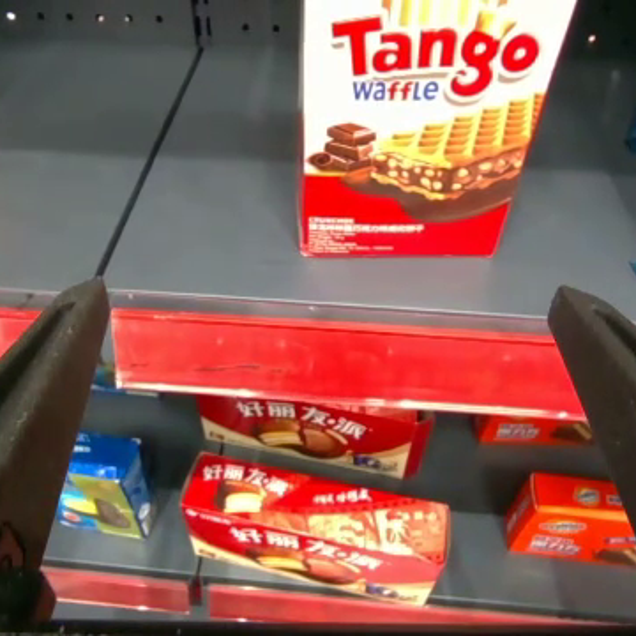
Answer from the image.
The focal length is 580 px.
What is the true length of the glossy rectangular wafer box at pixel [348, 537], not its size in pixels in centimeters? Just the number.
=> 23.6
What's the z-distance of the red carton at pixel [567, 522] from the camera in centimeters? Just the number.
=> 53.5
